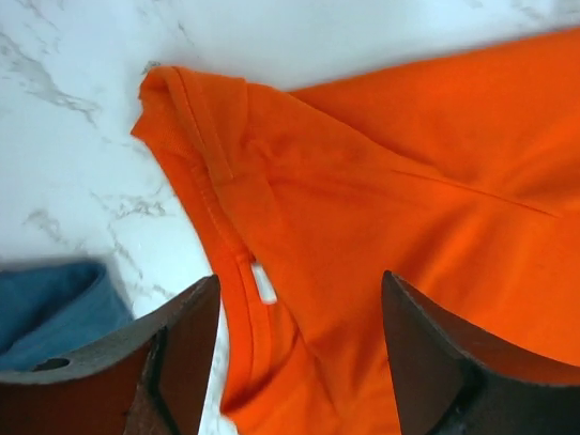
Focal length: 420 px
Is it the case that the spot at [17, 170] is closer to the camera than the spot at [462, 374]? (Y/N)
N

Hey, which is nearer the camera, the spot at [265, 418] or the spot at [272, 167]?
The spot at [272, 167]

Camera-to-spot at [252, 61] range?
0.237 m

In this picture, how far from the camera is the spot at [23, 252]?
0.259 m

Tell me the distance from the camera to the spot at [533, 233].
0.254 m

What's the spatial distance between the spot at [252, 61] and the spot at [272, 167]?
0.060 m

